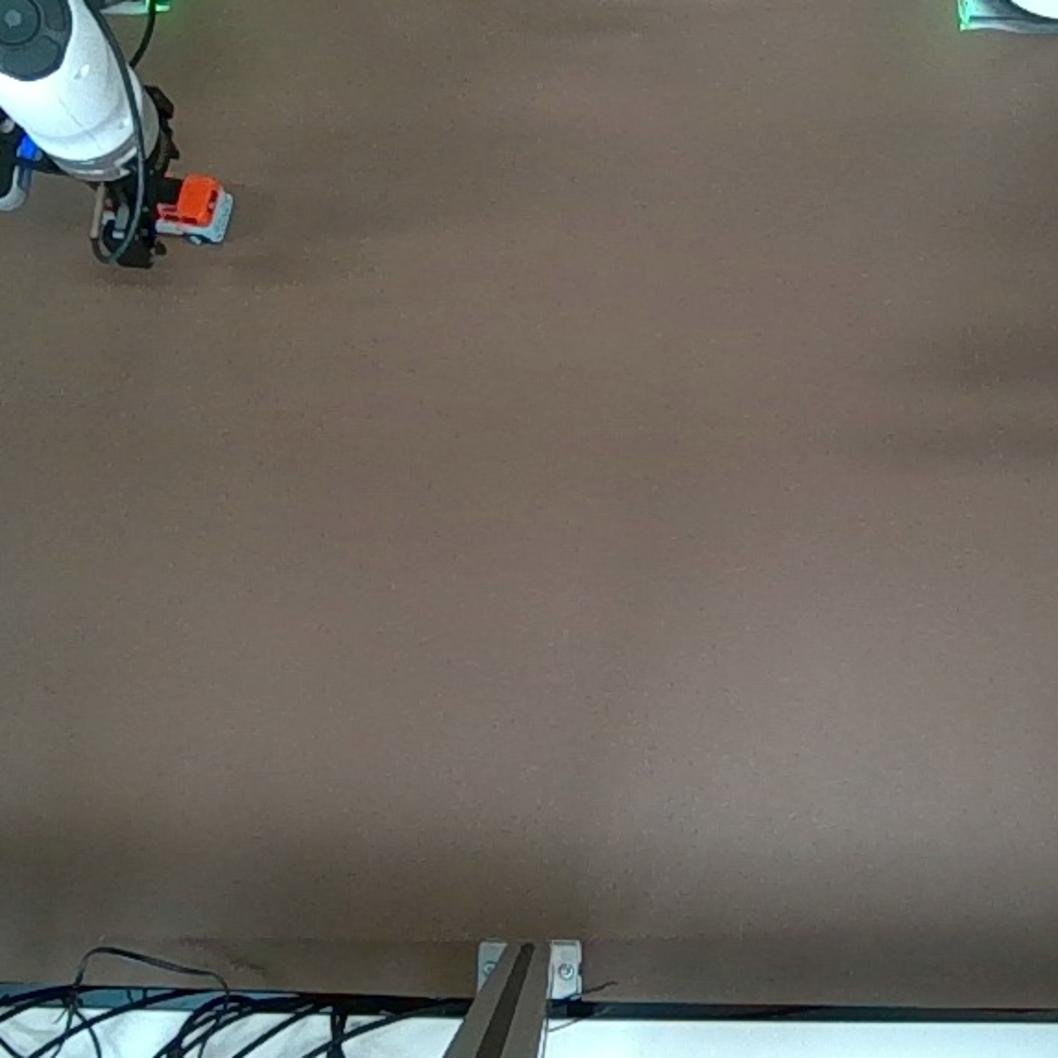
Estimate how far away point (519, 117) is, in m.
1.208
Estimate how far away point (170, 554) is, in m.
1.065
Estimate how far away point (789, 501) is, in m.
1.082
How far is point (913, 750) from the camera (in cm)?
101.2
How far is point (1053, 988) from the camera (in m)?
0.957
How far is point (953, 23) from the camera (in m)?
1.236
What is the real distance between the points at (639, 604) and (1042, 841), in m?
0.380
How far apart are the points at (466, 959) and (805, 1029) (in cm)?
27.5
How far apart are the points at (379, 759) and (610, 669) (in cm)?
20.9
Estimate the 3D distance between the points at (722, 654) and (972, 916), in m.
0.284
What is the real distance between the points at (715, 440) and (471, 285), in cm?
27.5
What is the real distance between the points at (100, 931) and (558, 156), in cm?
80.1
